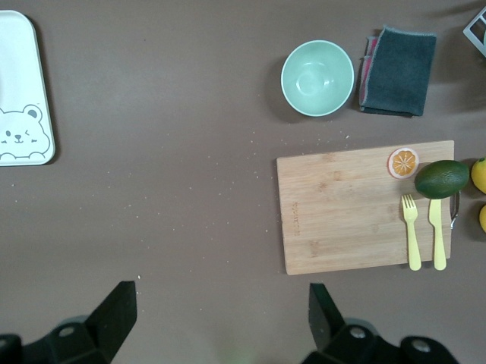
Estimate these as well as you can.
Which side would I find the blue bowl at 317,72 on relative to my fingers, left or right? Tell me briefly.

To line up with the blue bowl at 317,72, the gripper must shift right.

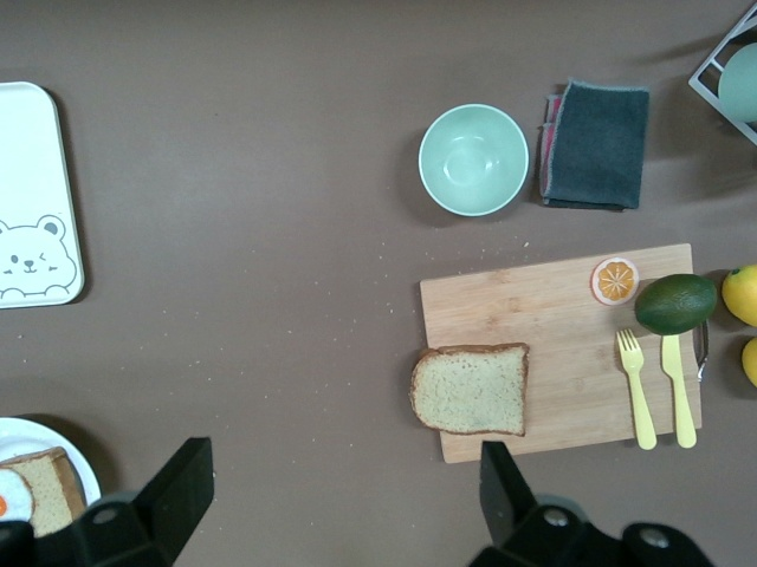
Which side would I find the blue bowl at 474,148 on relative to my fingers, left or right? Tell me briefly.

To line up with the blue bowl at 474,148, the gripper must shift right.

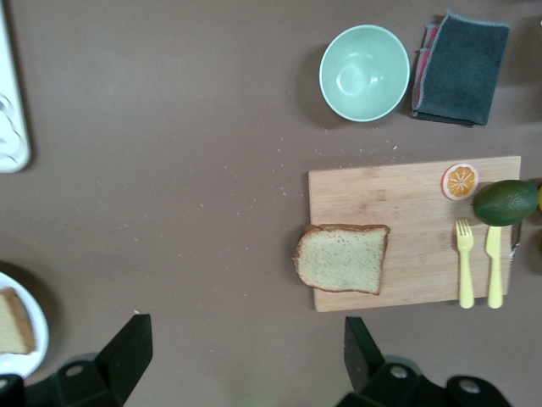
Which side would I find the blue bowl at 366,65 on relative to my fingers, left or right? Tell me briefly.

To line up with the blue bowl at 366,65, the gripper must shift right.

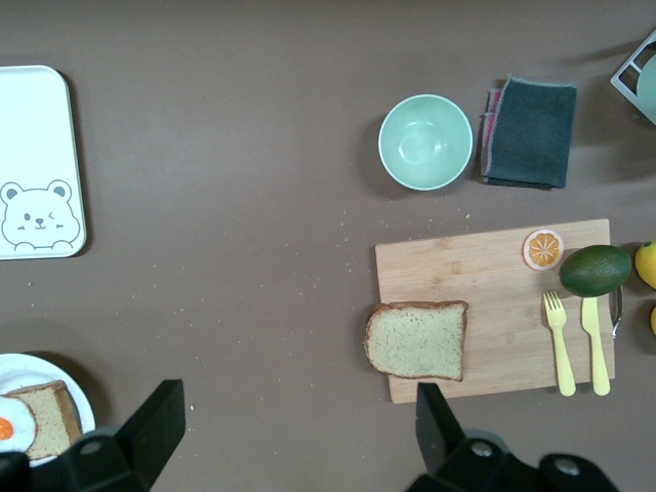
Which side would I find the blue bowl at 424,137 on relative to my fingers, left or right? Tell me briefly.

To line up with the blue bowl at 424,137, the gripper must shift right.

